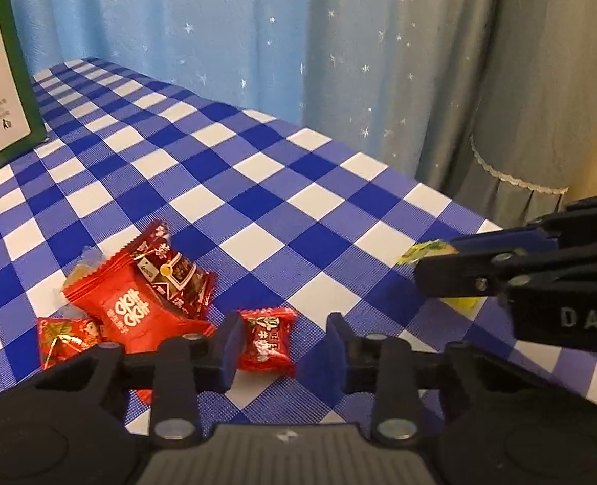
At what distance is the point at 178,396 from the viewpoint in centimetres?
7.1

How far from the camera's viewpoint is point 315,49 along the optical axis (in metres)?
0.81

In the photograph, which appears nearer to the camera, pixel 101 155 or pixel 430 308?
pixel 430 308

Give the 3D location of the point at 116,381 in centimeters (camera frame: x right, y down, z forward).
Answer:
(-4.2, 3.3, 7.8)

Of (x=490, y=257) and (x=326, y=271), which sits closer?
(x=490, y=257)

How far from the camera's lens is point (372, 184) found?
265 millimetres

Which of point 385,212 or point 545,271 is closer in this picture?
point 545,271

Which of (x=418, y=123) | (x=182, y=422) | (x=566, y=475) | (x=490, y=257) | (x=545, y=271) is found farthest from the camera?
(x=418, y=123)

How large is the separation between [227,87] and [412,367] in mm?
755

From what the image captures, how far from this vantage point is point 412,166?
43.31 inches

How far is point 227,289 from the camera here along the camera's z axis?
0.20m

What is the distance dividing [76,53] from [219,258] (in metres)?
0.56

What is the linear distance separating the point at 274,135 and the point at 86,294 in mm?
201

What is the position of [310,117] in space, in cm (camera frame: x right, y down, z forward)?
(3.2, -32.4, 95.8)

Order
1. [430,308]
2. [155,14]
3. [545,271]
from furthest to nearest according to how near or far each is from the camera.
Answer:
[155,14], [430,308], [545,271]

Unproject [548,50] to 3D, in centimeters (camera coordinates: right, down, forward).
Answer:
(62.2, -46.0, 70.0)

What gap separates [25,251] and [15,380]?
93 millimetres

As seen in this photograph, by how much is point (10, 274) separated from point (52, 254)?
0.110 ft

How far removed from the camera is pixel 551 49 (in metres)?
0.69

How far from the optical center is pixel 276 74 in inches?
31.82

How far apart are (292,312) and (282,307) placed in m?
0.01

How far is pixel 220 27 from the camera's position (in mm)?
635

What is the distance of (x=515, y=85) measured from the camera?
0.84 m
